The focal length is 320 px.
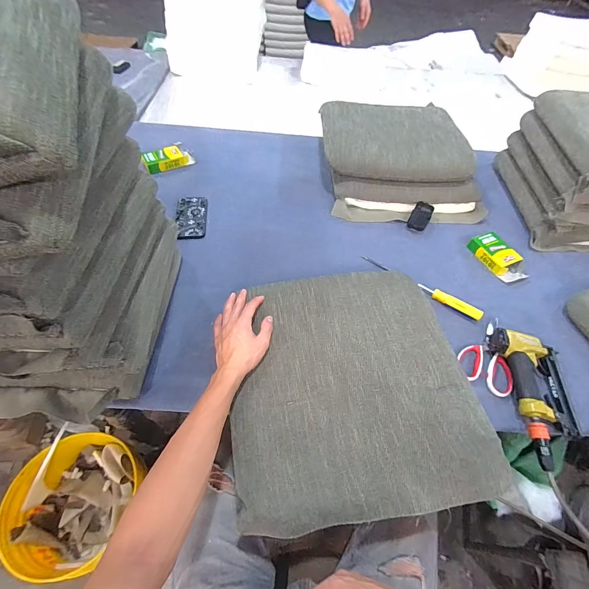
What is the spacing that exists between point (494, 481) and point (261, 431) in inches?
14.29

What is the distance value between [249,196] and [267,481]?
753mm

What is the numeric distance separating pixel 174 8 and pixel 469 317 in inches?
78.49

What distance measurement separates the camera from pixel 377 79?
1.838 m

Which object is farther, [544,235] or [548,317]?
[544,235]

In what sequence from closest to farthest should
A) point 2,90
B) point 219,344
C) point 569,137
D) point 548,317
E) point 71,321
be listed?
point 2,90, point 71,321, point 219,344, point 548,317, point 569,137

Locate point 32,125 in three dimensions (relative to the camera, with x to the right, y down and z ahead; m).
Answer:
(-0.219, -0.142, 0.268)

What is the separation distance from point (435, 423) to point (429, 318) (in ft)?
0.701

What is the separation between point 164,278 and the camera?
636 millimetres

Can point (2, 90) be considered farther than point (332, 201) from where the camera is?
No

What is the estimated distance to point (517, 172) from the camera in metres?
0.985

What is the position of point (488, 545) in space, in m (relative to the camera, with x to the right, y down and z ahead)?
(0.660, 0.854, 1.087)

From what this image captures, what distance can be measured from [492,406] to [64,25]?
2.861 ft

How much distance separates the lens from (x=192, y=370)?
0.626 metres

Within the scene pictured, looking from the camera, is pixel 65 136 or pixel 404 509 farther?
pixel 404 509

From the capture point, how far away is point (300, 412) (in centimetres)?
53.2

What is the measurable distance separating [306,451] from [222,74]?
2001 millimetres

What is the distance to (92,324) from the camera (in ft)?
1.504

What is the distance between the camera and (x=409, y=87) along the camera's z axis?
5.991 ft

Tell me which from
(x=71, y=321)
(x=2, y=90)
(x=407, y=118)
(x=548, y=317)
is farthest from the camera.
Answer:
(x=407, y=118)

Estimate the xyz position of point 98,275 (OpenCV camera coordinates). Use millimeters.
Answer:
(-286, -28, 468)

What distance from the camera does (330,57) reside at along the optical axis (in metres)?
1.912

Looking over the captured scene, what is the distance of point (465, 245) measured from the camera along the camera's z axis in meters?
0.870
